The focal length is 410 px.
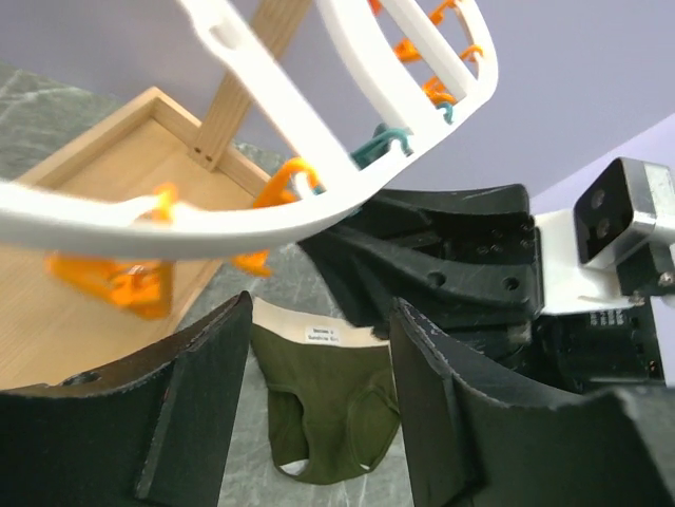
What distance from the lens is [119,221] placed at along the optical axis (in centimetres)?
8.1

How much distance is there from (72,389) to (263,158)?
730 mm

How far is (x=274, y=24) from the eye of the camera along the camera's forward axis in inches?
18.47

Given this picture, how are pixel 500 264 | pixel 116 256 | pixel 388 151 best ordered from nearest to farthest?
pixel 116 256 → pixel 388 151 → pixel 500 264

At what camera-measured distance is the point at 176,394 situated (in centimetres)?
8.2

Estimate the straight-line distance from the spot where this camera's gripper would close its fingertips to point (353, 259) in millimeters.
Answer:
63

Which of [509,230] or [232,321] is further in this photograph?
[509,230]

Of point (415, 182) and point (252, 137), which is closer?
point (252, 137)

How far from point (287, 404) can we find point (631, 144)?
34.79 inches

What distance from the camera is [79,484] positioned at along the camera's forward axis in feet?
0.188

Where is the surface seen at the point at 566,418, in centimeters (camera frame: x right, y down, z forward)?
(2.3, 1.6, 4.1)

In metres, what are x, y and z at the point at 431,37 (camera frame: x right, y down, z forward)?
(0.056, -0.128, 0.241)

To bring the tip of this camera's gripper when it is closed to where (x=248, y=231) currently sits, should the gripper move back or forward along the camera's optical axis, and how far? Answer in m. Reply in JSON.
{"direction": "back", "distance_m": 0.048}

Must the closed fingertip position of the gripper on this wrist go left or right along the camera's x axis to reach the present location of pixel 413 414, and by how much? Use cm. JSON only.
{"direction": "right", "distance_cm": 2.6}

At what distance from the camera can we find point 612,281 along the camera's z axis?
0.642 ft

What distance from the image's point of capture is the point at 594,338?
0.239 meters

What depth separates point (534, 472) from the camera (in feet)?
0.159

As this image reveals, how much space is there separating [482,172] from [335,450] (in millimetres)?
669

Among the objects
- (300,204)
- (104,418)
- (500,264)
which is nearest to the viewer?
(104,418)

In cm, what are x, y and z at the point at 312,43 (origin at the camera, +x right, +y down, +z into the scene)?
(-3.4, -31.2, 60.5)

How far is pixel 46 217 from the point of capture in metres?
0.075

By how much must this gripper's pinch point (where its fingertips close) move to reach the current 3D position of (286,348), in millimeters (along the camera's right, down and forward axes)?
(-66, 115, 448)

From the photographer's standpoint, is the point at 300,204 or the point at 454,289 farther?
the point at 454,289

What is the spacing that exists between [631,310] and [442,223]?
121 millimetres

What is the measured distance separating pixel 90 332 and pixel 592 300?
0.494 metres

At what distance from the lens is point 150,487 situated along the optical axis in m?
0.075

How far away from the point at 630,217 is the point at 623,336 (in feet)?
0.305
